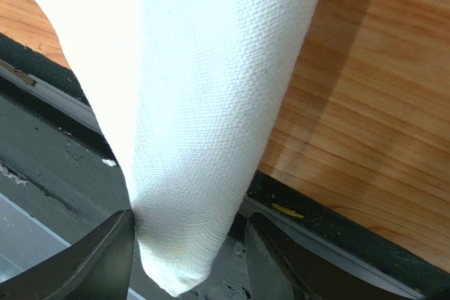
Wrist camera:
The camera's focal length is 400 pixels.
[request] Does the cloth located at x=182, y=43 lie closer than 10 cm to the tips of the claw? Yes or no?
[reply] yes
